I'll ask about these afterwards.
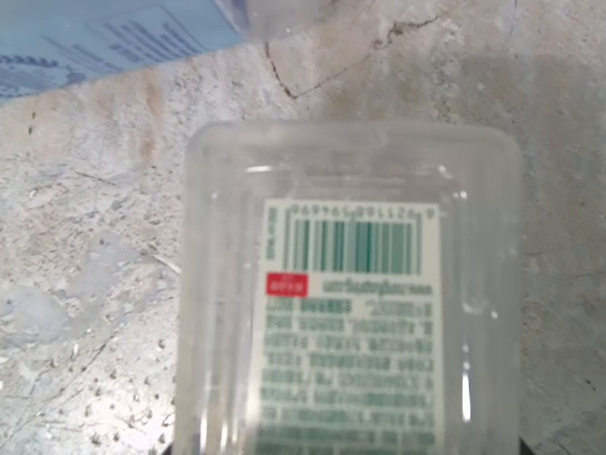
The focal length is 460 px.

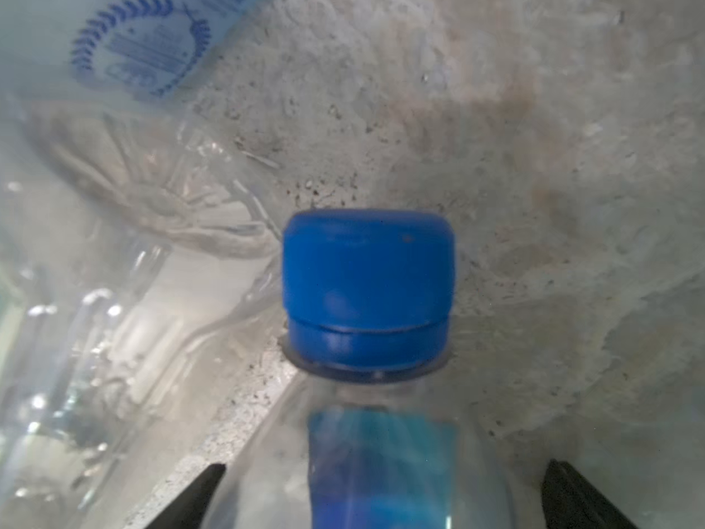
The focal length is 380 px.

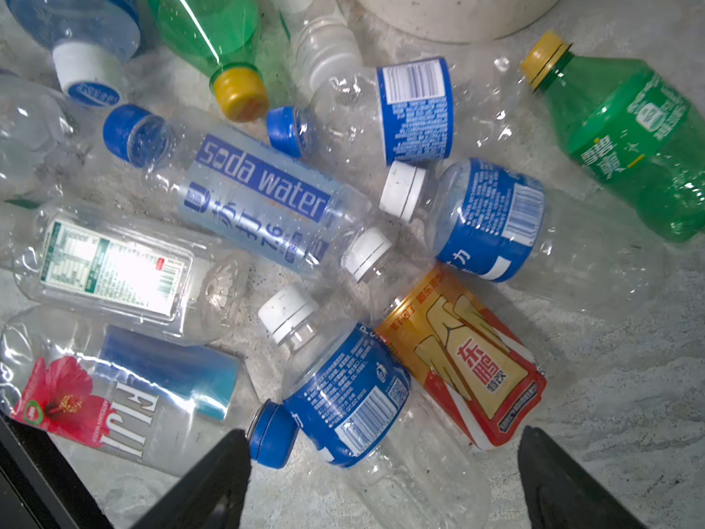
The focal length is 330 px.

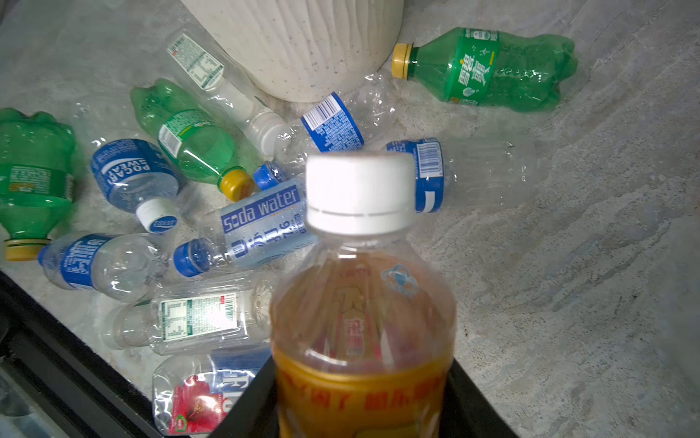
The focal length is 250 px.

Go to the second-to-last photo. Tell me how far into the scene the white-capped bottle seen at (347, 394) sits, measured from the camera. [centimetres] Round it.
Approximately 17 cm.
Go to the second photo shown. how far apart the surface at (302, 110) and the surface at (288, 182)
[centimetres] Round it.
About 2 cm apart.
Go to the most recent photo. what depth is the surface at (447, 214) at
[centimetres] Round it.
It's 25 cm away.
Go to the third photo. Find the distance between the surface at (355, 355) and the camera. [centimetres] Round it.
Roughly 17 cm from the viewpoint.
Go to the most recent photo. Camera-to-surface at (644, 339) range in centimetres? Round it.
21 cm, roughly.
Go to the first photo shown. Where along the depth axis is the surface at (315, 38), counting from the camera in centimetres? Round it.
13 cm.
